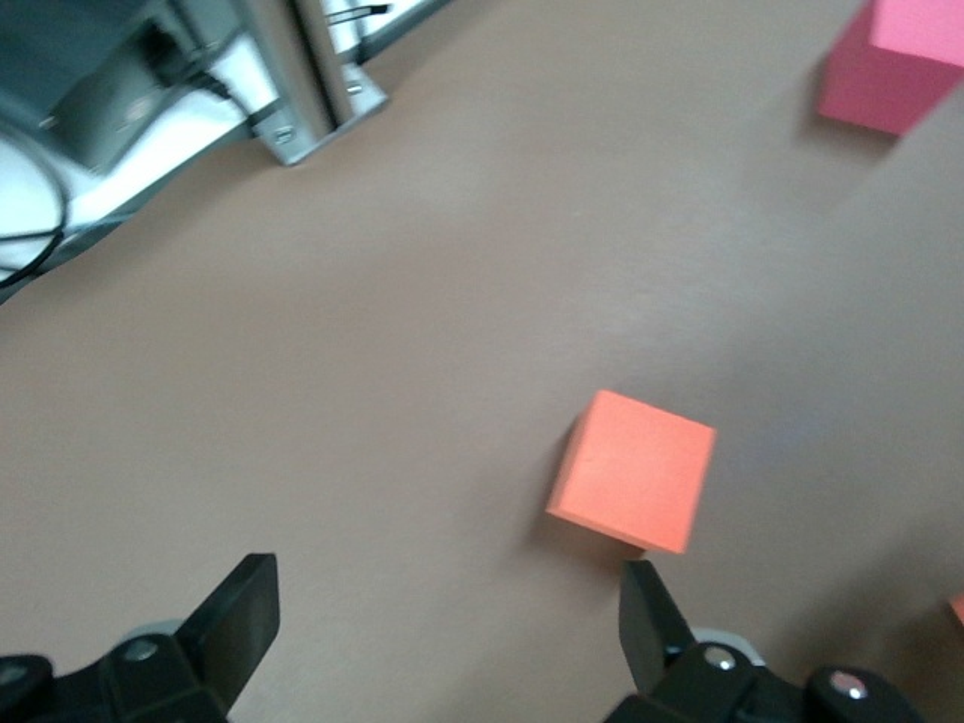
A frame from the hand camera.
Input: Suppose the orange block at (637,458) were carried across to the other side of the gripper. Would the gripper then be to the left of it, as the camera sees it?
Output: No.
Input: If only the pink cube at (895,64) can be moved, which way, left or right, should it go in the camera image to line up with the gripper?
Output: Left.
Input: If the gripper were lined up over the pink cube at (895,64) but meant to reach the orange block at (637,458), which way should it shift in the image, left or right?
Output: Left.
